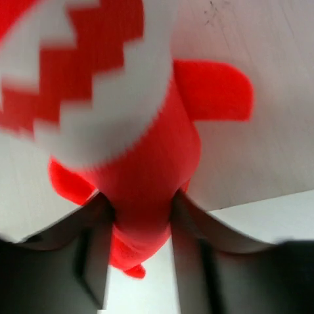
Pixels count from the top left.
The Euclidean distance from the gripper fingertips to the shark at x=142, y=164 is 4.2 centimetres.
